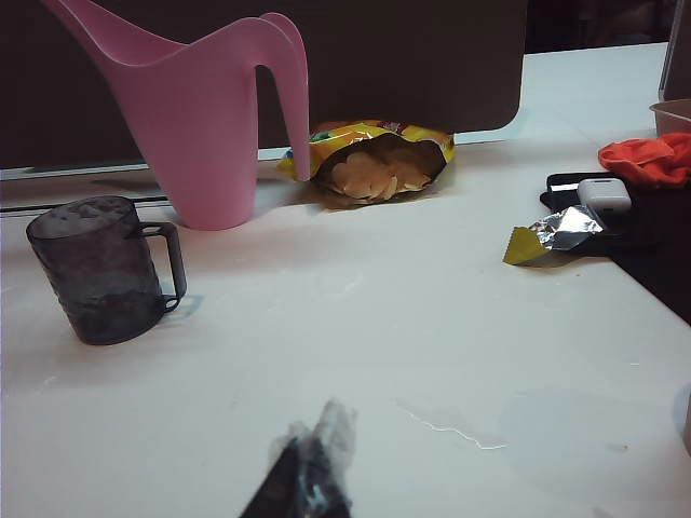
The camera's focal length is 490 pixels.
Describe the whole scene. A white tabletop holds several everyday items, including a pitcher, a mug and an open snack bag in front of a dark panel. On the right are a crumpled wrapper, a small white item on something black, and a bunched-up cloth. Part of a dark gripper shows at the bottom edge.
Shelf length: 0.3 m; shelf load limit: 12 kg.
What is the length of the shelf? 0.3 m
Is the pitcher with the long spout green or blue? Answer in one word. Pink
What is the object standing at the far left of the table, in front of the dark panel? It is a dark, see-through mug with a handle.
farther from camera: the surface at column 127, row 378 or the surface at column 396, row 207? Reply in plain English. The surface at column 396, row 207.
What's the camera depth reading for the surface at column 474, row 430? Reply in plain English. 11.4 in or so.
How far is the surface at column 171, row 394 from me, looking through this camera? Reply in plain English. The camera is 13.4 in from the surface at column 171, row 394.
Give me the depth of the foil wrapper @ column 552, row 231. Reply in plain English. I'd say 17.2 in.
